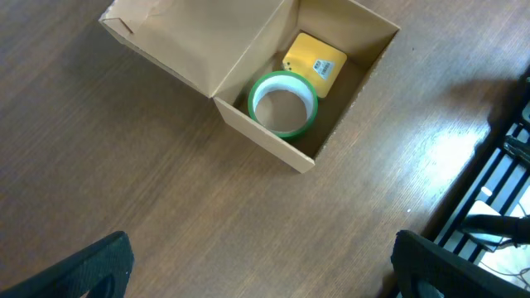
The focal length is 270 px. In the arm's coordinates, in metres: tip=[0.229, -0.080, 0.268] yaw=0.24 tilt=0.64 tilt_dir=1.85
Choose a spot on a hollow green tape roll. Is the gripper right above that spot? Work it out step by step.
Hollow green tape roll: pixel (286, 81)
Spot straight below the gripper: (270, 211)
Gap right in the picture ~ 0.021 m
Gap up in the picture ~ 0.178 m
Picture right, in the arm's axes = (cos(yaw), sin(yaw)) = (cos(0.24), sin(0.24)) = (0.971, 0.238)
Picture up, in the arm's axes = (-sin(yaw), cos(yaw)) = (-0.238, 0.971)
Move = gap right * picture right + gap up * picture up = 0.021 * (0.971, 0.238) + 0.178 * (-0.238, 0.971) = (-0.022, 0.178) m
New position = tip + move = (0.229, -0.080) + (-0.022, 0.178) = (0.207, 0.098) m
Distance to move = sqrt((-0.022)**2 + 0.178**2) = 0.179 m
Lined up (within 0.02 m)? 0.179 >= 0.02, so no
